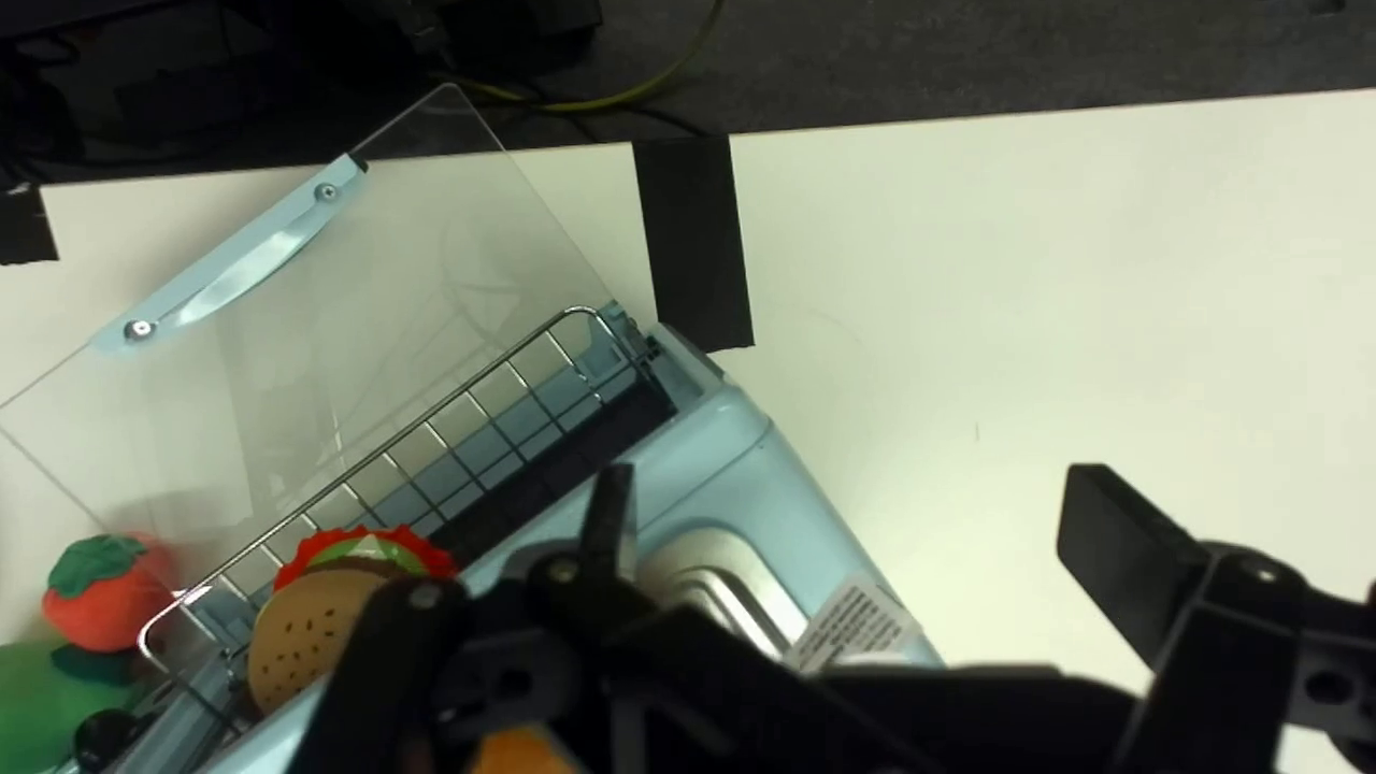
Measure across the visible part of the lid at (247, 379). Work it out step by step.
Physical size: about 27.3 cm
Opposite edges: (72, 497), (531, 189)
Size in pixels = sqrt((531 - 72)^2 + (497 - 189)^2) = 553 px
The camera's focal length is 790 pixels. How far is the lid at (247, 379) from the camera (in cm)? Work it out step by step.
Distance from the camera = focal length * physical size / size in pixels = 790 * 27.3 / 553 = 39.0 cm
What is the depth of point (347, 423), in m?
0.404
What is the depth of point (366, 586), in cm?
28.0
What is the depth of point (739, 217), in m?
0.412
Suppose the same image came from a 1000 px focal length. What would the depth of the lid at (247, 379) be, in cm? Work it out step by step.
Distance from the camera = focal length * physical size / size in pixels = 1000 * 27.3 / 553 = 49.4 cm
